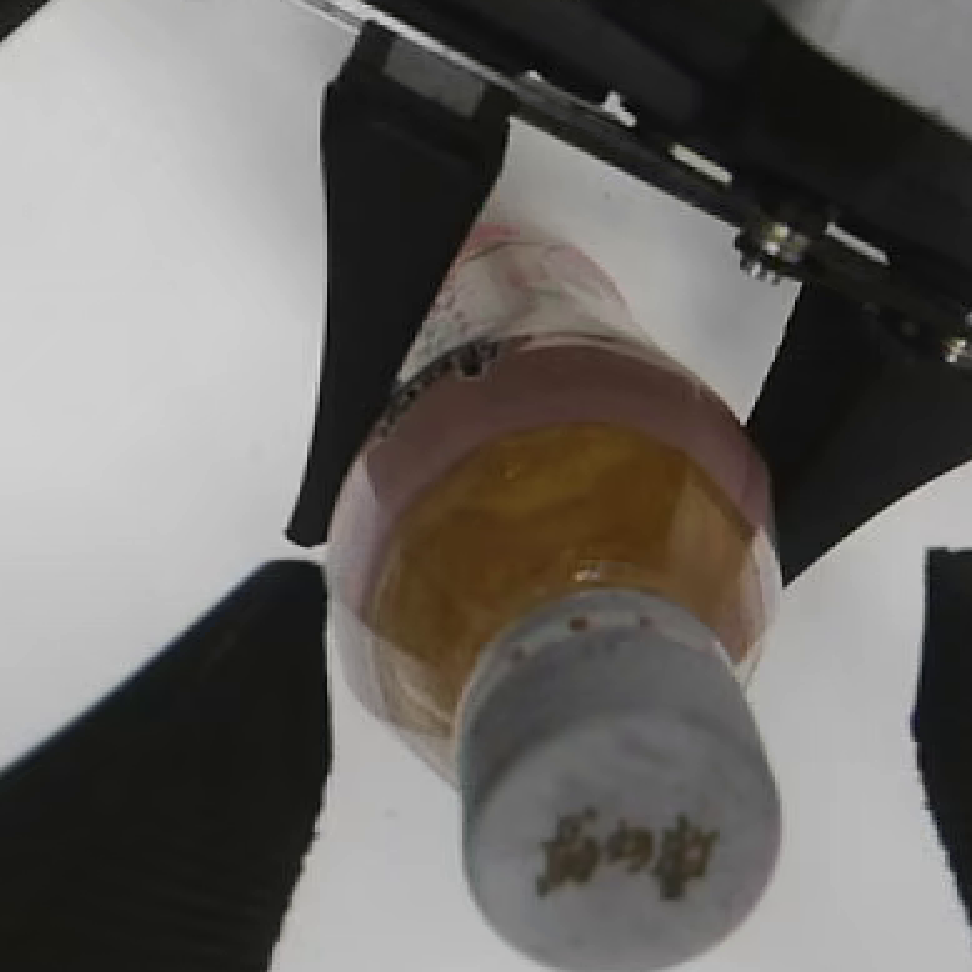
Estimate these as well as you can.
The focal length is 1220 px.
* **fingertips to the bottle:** 0.5 in
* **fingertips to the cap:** 0.9 in
